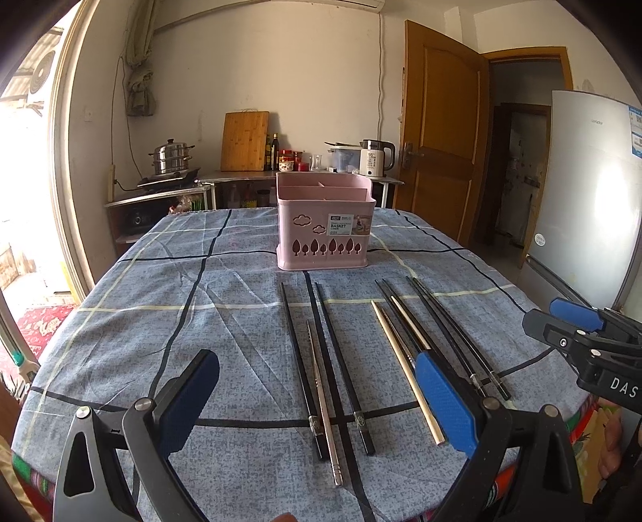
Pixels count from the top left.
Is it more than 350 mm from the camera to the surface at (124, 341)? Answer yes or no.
No.
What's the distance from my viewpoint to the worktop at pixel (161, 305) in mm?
277 mm.
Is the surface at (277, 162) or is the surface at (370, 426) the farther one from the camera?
The surface at (277, 162).
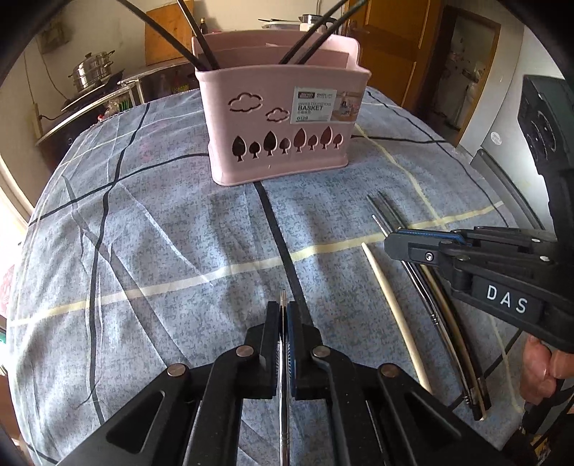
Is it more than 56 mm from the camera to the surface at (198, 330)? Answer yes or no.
Yes.
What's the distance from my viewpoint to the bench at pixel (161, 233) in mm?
160 mm.
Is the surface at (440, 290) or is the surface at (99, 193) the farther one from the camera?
The surface at (99, 193).
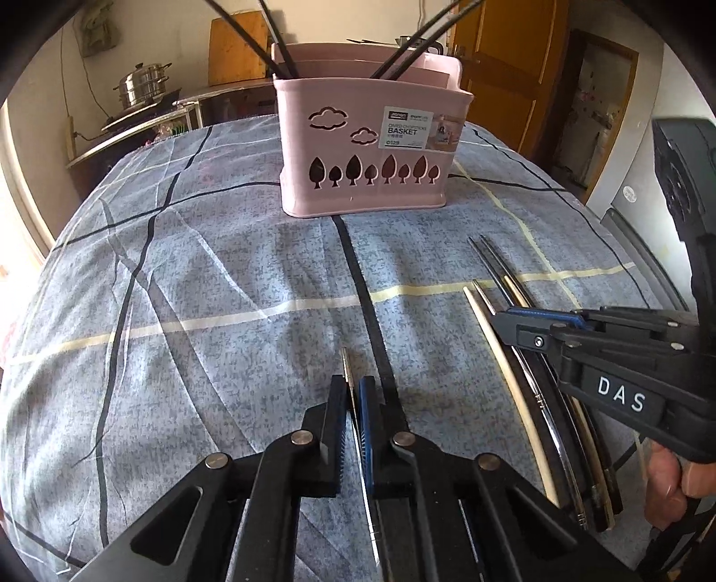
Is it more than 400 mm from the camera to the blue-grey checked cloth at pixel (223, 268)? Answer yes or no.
No.
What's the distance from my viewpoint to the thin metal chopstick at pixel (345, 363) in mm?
134 mm.
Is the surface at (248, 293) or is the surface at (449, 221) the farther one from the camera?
The surface at (449, 221).
